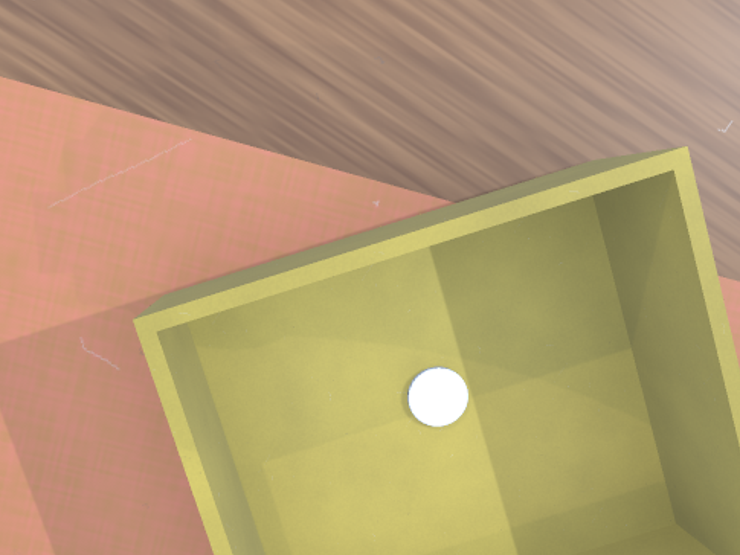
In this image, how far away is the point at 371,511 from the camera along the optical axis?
0.243 m

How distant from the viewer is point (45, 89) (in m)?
0.215

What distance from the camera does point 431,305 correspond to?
238 mm

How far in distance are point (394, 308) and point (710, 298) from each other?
3.66 inches

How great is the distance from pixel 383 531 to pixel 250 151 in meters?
0.143

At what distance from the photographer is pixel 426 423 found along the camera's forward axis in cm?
24.0

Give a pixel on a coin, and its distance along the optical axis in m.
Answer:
(437, 397), 0.240 m

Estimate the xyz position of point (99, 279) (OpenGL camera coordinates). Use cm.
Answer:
(-9.3, -0.1, -22.4)

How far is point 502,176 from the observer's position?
242 mm

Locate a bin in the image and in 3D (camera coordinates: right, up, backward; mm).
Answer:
[536, 453], at (59, -63, -249)

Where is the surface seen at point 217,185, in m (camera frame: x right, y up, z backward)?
(-0.052, 0.031, -0.226)

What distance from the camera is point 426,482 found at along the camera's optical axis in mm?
244

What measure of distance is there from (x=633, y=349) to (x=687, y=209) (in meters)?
0.070

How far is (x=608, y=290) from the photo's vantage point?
0.808ft

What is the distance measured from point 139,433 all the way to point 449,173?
142mm

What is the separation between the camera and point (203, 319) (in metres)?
0.227

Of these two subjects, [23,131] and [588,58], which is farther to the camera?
[588,58]
